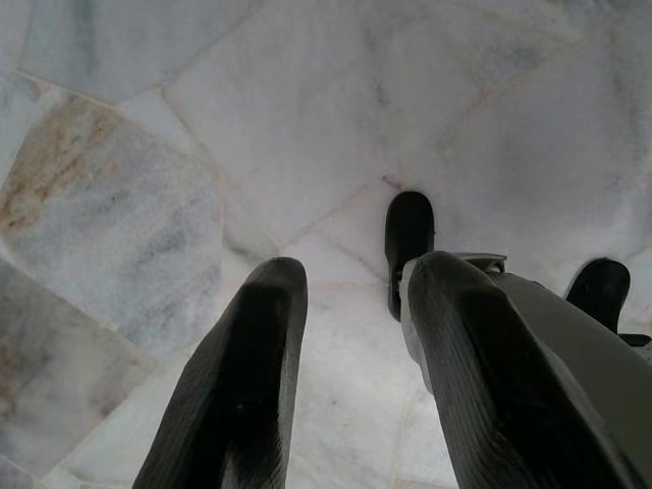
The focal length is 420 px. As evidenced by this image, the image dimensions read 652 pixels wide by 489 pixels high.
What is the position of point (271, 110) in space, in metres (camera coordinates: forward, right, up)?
(0.646, -0.084, 0.208)

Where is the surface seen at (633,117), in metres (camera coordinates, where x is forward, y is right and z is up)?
(0.596, 0.451, 0.184)

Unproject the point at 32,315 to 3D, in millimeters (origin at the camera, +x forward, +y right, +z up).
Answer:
(733, -521, -128)

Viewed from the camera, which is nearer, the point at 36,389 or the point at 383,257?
the point at 383,257

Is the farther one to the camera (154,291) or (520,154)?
(154,291)

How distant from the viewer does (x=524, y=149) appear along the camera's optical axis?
0.614 m

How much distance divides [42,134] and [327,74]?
49.0 cm

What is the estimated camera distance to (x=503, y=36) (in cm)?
60.1

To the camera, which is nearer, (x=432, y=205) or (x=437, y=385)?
(x=437, y=385)

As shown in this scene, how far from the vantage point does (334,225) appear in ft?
2.153

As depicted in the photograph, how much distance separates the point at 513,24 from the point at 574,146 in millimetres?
199

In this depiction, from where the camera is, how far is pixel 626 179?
605 millimetres

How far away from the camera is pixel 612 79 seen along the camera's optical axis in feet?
1.948

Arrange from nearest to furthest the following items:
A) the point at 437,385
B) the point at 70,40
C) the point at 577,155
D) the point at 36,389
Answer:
the point at 437,385 → the point at 577,155 → the point at 70,40 → the point at 36,389

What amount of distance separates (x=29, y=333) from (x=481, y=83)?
871 millimetres

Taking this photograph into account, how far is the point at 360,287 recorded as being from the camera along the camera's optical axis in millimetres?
663

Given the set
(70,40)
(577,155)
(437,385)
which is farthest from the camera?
(70,40)

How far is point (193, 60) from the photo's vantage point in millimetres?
650

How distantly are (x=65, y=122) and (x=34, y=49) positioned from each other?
126 millimetres

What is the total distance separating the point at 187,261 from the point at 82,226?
0.645 feet

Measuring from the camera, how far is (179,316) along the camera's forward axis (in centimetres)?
70.1

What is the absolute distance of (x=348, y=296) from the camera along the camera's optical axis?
667mm

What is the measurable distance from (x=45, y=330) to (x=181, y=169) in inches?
15.25
